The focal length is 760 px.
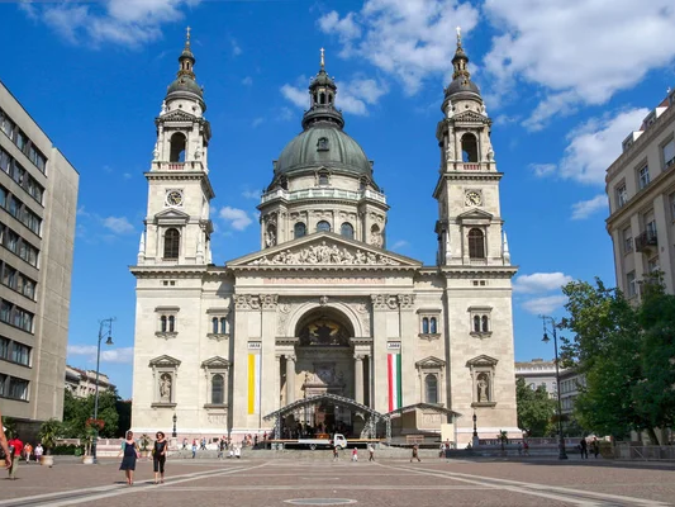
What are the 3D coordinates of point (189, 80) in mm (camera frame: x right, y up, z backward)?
(-13677, 15956, -70147)

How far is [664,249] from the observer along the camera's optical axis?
43.7 metres

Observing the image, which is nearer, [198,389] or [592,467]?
[592,467]

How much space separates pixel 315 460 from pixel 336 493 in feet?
98.2

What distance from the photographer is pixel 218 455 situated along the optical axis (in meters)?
51.2

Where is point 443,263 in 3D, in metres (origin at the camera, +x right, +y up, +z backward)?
(9.27, -0.83, -66.67)

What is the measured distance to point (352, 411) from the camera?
5915 cm

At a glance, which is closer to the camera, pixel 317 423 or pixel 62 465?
pixel 62 465

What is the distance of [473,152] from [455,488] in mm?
55764

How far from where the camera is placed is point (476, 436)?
58.0 metres

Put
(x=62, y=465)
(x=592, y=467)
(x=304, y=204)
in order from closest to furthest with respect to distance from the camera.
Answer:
(x=592, y=467), (x=62, y=465), (x=304, y=204)

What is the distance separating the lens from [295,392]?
65697mm

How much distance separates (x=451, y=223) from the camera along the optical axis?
2586 inches

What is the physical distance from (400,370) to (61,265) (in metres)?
30.3

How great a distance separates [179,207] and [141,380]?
49.5 ft

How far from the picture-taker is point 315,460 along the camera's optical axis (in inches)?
1765

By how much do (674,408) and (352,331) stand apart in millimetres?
34217

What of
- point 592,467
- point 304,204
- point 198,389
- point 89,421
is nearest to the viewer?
point 592,467

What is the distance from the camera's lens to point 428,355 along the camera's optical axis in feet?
206

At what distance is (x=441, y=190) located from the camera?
229ft

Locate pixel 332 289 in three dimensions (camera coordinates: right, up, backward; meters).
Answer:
(-0.42, -2.97, -62.75)

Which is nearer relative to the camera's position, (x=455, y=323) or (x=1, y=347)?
(x=1, y=347)

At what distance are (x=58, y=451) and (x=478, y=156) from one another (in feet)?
141
